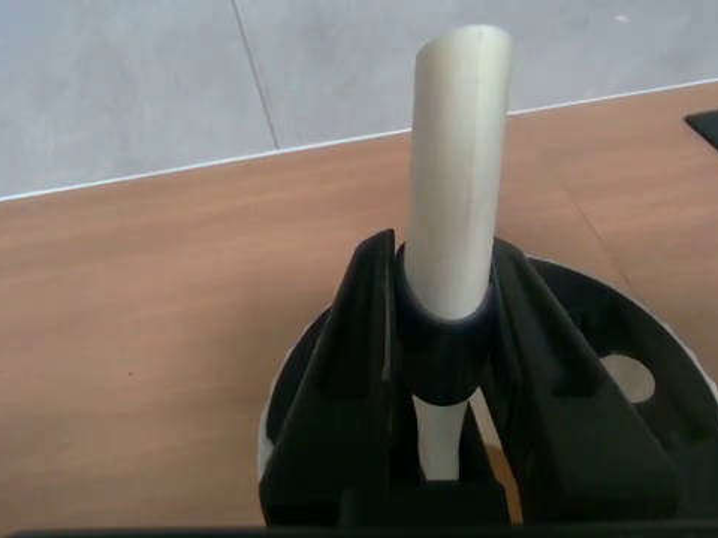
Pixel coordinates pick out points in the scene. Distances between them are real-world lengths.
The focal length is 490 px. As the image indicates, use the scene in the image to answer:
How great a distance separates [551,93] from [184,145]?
47.9 cm

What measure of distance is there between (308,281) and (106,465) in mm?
213

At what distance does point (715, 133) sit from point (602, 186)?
0.19m

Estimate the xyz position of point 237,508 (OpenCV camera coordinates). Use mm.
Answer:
(-81, 161, 326)

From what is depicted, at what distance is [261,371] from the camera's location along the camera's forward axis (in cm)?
39.7

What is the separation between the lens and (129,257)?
0.51 meters

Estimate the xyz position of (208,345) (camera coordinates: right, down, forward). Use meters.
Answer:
(-0.127, 0.065, 0.420)

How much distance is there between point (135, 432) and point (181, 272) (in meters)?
0.16

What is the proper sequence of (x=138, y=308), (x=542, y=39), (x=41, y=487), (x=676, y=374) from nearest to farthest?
(x=676, y=374)
(x=41, y=487)
(x=138, y=308)
(x=542, y=39)

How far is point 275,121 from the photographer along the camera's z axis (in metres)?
0.60

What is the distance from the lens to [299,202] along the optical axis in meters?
0.54

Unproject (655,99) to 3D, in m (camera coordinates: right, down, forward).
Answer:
(0.416, -0.239, 0.636)

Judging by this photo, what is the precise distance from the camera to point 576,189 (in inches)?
20.49

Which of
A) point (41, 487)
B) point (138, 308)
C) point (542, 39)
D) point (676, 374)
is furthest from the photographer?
point (542, 39)

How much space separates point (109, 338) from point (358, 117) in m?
0.38

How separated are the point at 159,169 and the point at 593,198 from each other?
1.711 ft

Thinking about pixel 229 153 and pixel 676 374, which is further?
pixel 229 153

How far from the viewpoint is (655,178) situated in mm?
521

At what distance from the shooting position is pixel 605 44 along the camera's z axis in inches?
23.10

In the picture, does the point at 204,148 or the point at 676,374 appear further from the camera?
the point at 204,148

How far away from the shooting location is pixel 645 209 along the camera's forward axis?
0.49 metres

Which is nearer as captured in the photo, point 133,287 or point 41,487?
point 41,487

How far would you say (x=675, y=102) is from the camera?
629 millimetres
